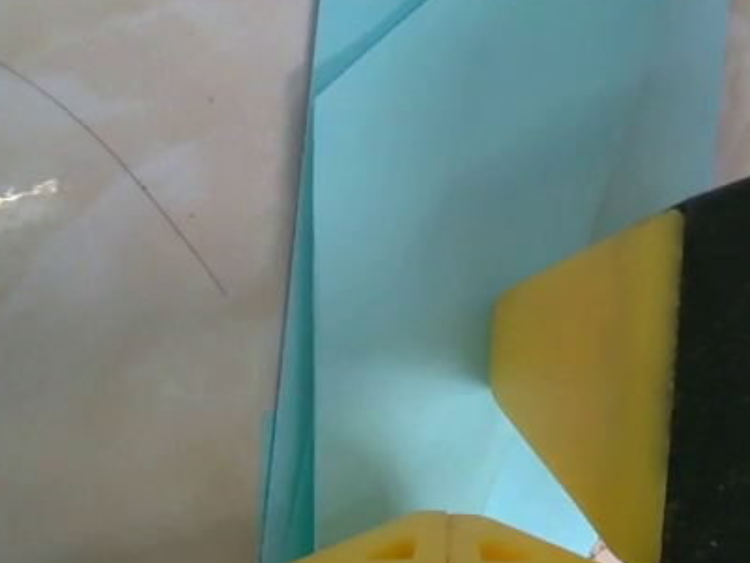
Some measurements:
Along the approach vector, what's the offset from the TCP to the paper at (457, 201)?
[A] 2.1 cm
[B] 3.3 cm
B
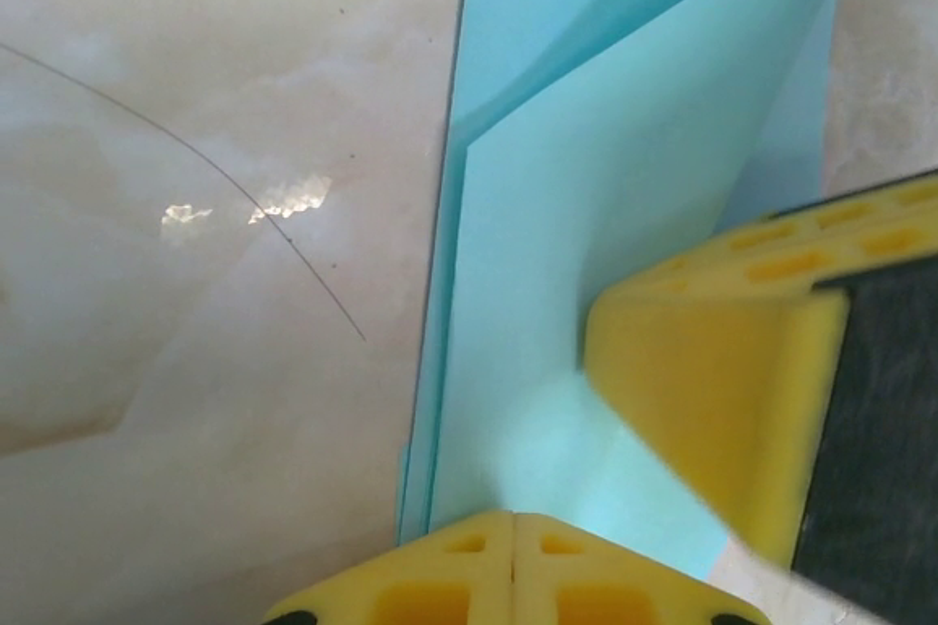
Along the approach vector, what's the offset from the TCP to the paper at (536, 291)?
1.7 cm
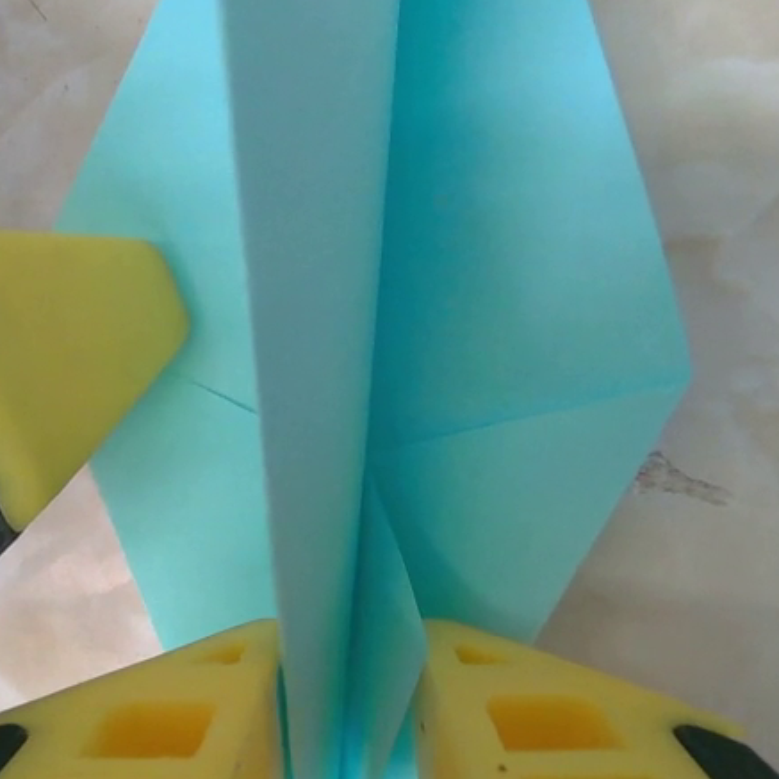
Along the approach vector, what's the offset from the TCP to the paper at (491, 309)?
2.1 cm
